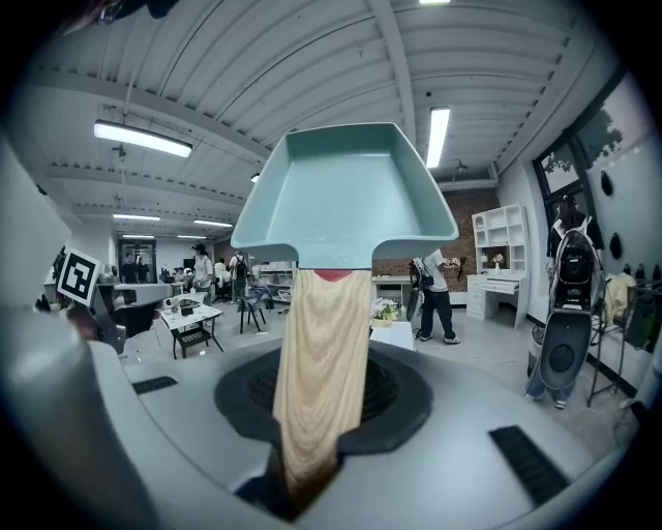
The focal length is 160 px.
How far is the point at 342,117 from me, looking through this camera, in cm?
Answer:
About 154.5 centimeters.
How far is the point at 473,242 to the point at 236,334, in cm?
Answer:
Just about 510.7 centimeters.
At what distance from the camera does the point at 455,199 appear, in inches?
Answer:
108.5 inches from the camera.
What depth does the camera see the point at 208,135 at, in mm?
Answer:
Maybe 1313 millimeters.
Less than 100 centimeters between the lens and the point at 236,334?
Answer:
no
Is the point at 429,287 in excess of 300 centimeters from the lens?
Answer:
no
